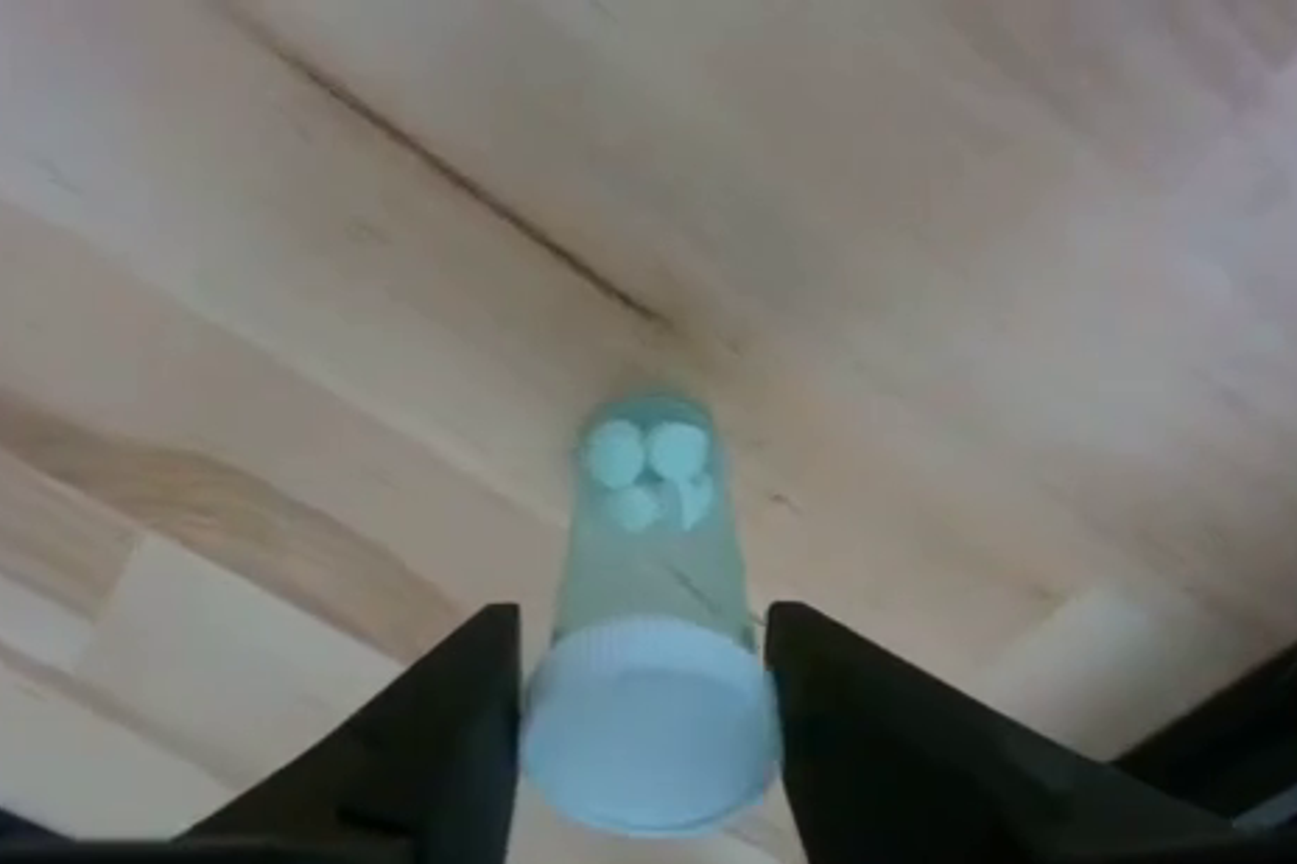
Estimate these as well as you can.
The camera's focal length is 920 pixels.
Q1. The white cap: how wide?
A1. From the image, the width of the white cap is estimated at 2.6 cm.

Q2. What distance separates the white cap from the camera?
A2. The depth of the white cap is 9.5 cm.

